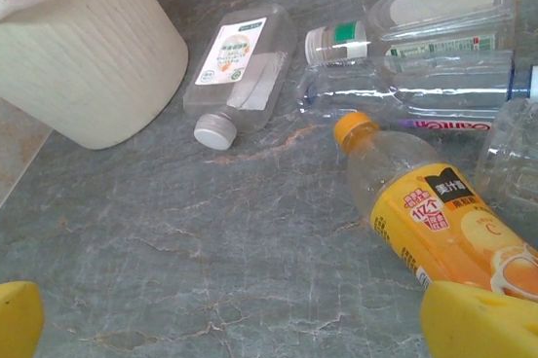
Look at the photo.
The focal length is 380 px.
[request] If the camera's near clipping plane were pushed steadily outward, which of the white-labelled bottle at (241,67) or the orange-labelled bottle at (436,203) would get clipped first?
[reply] the orange-labelled bottle
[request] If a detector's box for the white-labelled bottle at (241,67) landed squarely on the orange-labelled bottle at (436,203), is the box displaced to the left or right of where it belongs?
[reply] right
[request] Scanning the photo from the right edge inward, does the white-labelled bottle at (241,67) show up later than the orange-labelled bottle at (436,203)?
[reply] yes
